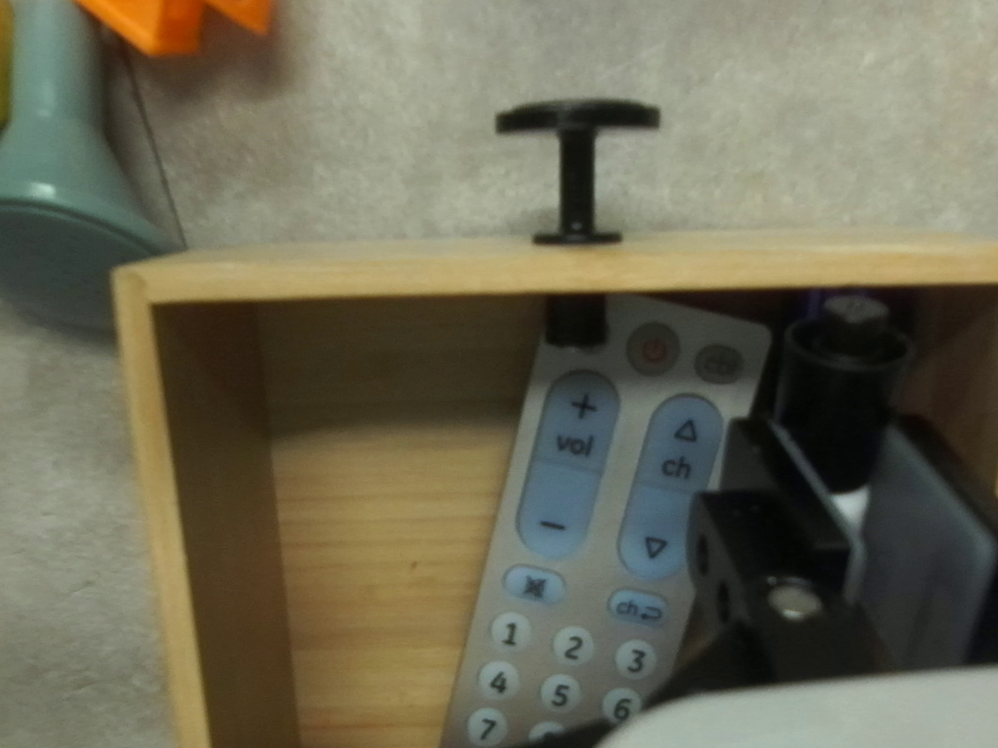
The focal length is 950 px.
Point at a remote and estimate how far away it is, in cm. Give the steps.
Pixel: (582, 606)
Edge pixels: (482, 578), (683, 629)
Size in the image = √((683 - 482)² + (629 - 578)²) = 207 px
Physical size ≈ 4.8 cm
Distance = focal length × physical size / size in the image = 950 × 4.8 / 207 = 22.0 cm
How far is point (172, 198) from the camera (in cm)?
23.0
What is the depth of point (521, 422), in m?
0.21
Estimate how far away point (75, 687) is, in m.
0.28
